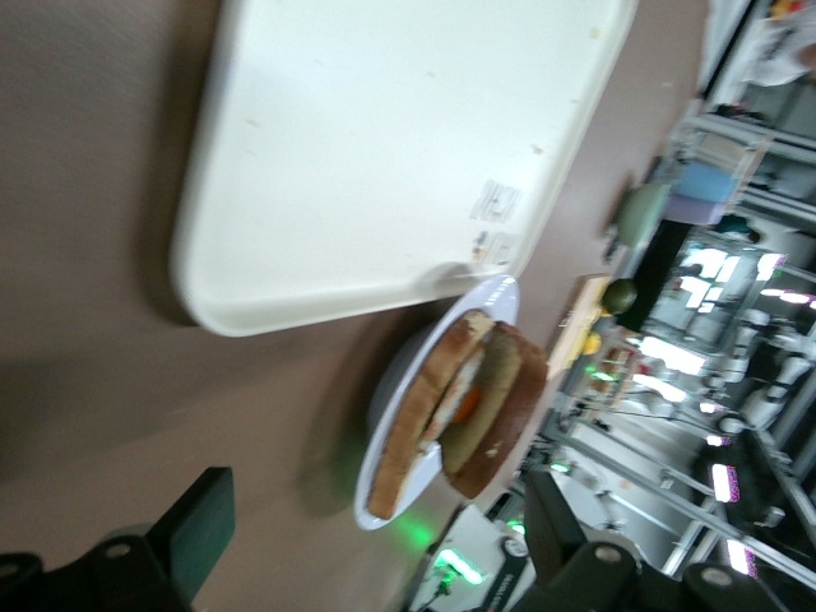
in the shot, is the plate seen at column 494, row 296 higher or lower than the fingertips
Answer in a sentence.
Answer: The plate seen at column 494, row 296 is higher in the shot.
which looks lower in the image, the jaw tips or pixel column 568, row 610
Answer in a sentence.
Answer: Pixel column 568, row 610 is lower in the image.
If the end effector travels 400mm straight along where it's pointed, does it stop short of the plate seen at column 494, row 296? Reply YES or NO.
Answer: NO
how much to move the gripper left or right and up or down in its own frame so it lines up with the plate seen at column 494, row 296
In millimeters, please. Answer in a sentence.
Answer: The sideways and vertical offset from the gripper's axis to the plate seen at column 494, row 296 is 72mm to the right and 55mm up.
